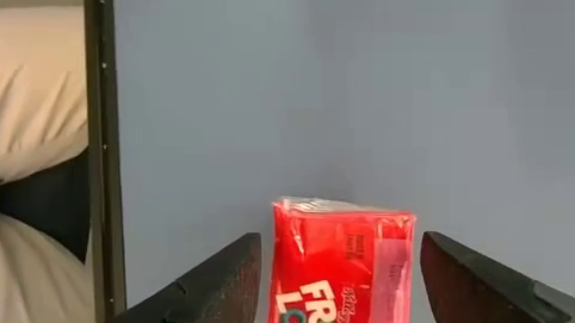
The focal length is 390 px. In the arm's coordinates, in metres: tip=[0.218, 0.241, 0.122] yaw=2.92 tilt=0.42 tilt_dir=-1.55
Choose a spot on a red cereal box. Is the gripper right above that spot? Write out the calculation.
Red cereal box: pixel (341, 273)
Spot straight below the gripper: (350, 251)
Error right in the picture: about -0.002 m
Error up in the picture: about -0.007 m
Picture right, in the arm's axes = (cos(yaw), sin(yaw)) = (cos(2.92), sin(2.92)) = (-0.976, 0.220)
Picture up, in the arm's axes = (-sin(yaw), cos(yaw)) = (-0.220, -0.976)
Move = error right * picture right + error up * picture up = -0.002 * (-0.976, 0.220) + (-0.007) * (-0.220, -0.976) = (0.003, 0.006) m
Target = tip + move = (0.218, 0.241) + (0.003, 0.006) = (0.221, 0.247) m
Length of the move = sqrt(0.003^2 + 0.006^2) = 0.007 m
Lined up (within 0.02 m)? 0.007 < 0.02, so yes
